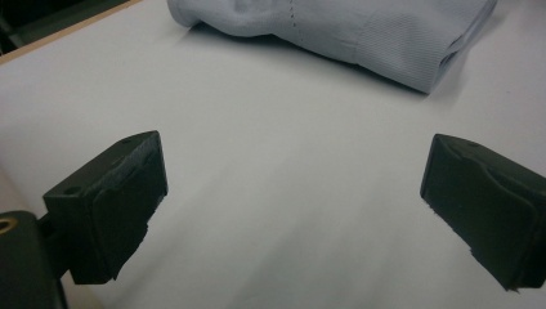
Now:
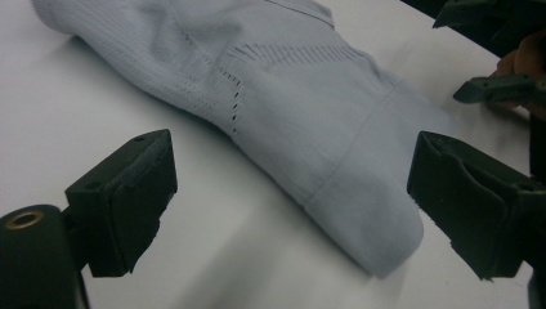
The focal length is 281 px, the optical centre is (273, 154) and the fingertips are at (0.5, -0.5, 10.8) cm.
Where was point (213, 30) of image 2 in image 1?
out of view
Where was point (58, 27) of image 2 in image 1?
[183, 19]
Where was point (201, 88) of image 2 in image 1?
[268, 13]
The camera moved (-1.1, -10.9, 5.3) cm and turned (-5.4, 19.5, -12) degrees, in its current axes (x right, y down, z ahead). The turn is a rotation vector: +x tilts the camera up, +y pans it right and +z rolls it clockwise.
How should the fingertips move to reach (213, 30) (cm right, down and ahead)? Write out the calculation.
Match in image 1: out of view, so can't triangulate
Estimated depth ≈ 16.8 cm
Right of the camera = (x - centre x) · depth / focal length = (213 - 273) · 16.8 / 281 = -3.6 cm
Down from the camera = (y - centre y) · depth / focal length = (30 - 154) · 16.8 / 281 = -7.4 cm
From the fingertips = (right, down, depth) - fingertips = (-3.6, -7.4, 16.8) - (0.5, -0.5, 10.8) = (-4.1, -6.9, 6.0) cm
Would the fingertips close on that exact spot? no
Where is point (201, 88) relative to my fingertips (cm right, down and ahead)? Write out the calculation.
Match in image 1: (268, 13)
Lens distortion: small
With the camera's turn undone = (268, 13) rotated by (5.4, -19.5, 12) degrees = (202, -38)
Parallax in y = -38 - 88 = -126 px
Pixels from centre = -38 - 154 = -192 px
Depth = (focal length · move down - pixels from centre · move ahead) / parallax = (281 · (-10.9) - (-192) · 5.3) / (-126) = (-3062.9 - (-1017.6)) / (-126) = -2045.3 / (-126) = 16.2 cm
Right of the camera = (x - centre x) · depth / focal length = (201 - 273) · 16.2 / 281 = -4.2 cm
Down from the camera = (y - centre y) · depth / focal length = (88 - 154) · 16.2 / 281 = -3.8 cm
From the fingertips = (right, down, depth) - fingertips = (-4.2, -3.8, 16.2) - (0.5, -0.5, 10.8) = (-4.7, -3.3, 5.4) cm
Would the fingertips close on that exact spot? no
